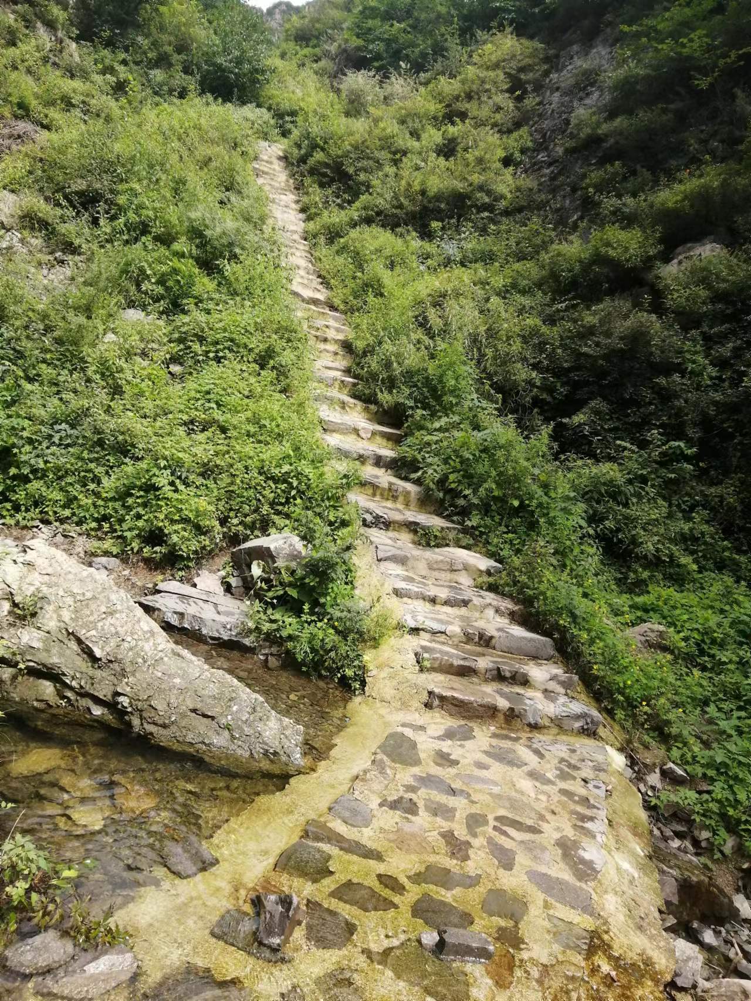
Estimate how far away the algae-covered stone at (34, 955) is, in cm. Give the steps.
Edges: (5, 967), (72, 942)
True span ≈ 28.3 cm
Apparent span = √((72 − 5)² + (967 − 942)²) = 72 px
Focal length ≈ 530 px
Depth = focal length × true span / apparent span = 530 × 28.3 / 72 = 208.3 cm
